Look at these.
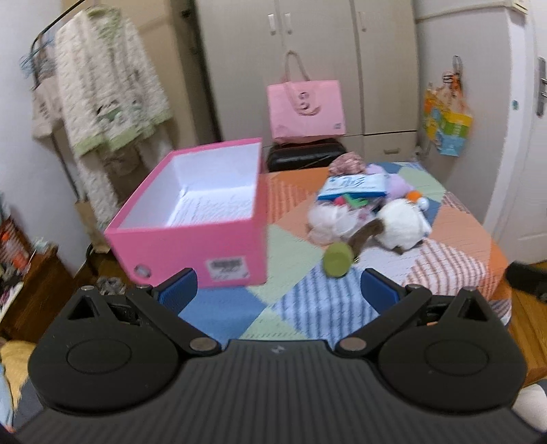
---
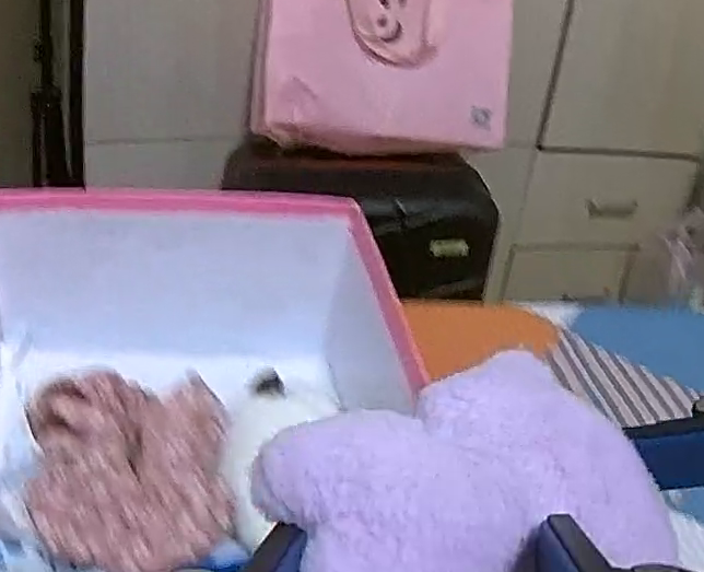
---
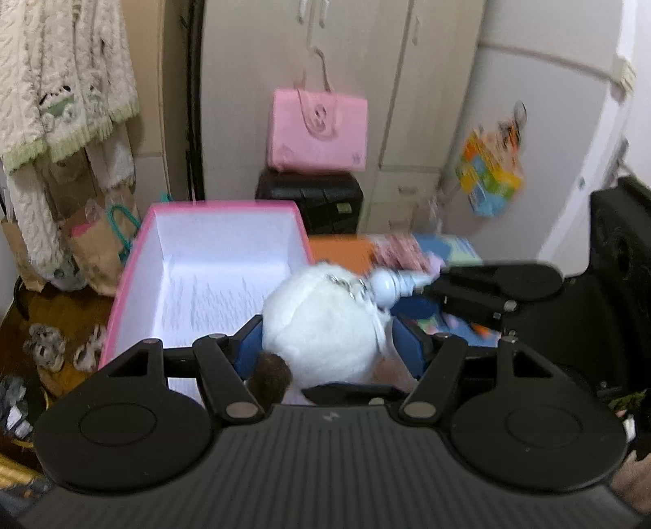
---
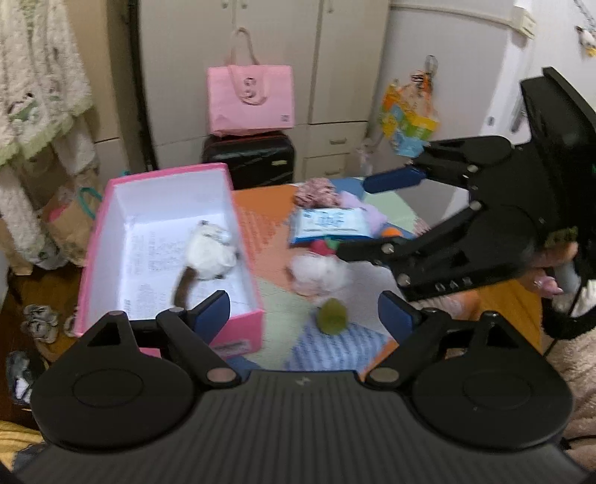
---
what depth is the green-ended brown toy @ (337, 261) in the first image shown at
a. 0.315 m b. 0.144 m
a.

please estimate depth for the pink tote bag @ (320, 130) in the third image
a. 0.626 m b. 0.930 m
b.

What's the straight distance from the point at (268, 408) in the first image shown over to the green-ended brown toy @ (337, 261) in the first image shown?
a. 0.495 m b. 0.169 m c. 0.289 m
c.

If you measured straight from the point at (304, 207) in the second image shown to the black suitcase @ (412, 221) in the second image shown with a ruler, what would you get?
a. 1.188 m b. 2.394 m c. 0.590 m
c.

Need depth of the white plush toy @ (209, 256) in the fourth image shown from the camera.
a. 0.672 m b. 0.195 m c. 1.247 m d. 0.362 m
d.

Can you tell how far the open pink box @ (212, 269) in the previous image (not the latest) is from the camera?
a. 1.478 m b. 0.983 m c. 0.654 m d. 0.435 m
d.

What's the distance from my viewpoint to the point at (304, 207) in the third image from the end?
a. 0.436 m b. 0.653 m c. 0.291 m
a.

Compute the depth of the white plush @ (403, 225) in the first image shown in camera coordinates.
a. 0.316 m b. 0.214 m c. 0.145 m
a.

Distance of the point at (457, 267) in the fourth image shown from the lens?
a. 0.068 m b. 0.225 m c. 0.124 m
c.

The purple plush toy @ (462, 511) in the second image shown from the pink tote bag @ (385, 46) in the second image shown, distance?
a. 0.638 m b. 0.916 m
b.

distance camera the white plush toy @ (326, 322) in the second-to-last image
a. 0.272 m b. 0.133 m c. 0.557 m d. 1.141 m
b.

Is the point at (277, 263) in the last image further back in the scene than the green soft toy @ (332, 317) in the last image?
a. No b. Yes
b.

